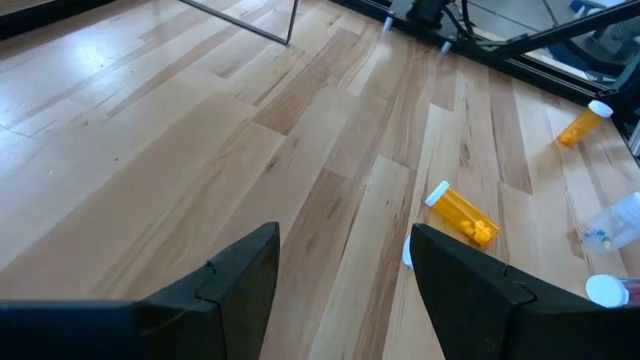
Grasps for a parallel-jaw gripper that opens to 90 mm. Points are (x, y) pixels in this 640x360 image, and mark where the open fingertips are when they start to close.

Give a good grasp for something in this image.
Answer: [[422, 191], [495, 249]]

